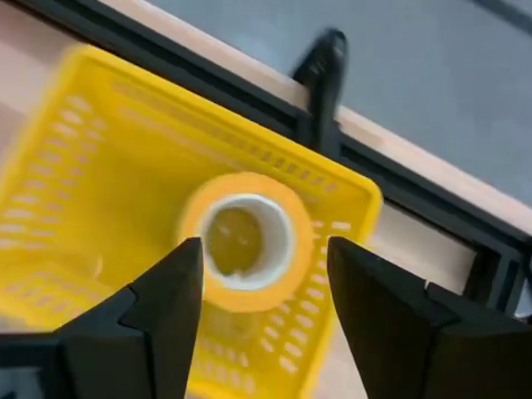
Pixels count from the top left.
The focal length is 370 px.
Input: What distance along the pointing axis separates the jaws from the yellow tape roll at (x=243, y=241)? Round it. Don't use digits.
Output: Four inches.
